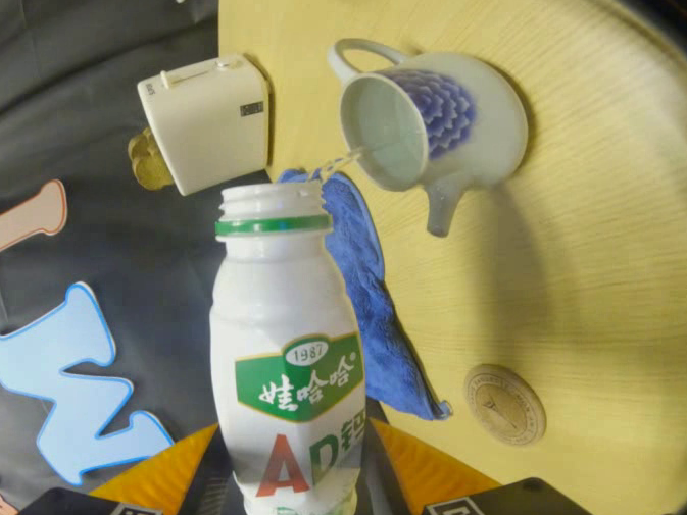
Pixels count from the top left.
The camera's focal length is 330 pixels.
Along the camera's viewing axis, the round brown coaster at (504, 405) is 0.24 meters out.
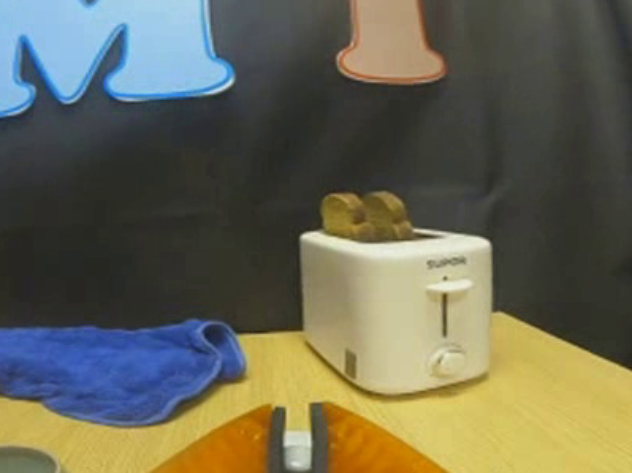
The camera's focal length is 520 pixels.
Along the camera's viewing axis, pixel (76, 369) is 0.45 meters out.
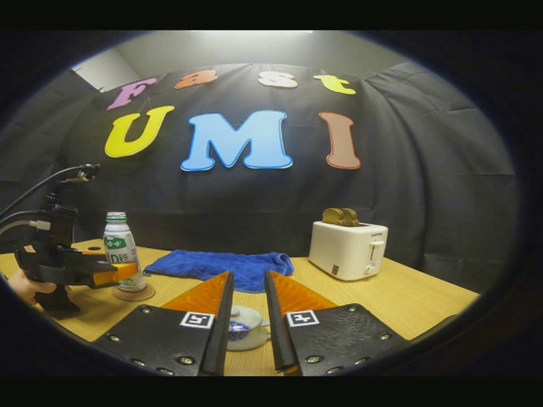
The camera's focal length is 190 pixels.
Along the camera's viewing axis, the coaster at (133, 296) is 0.22 meters out.
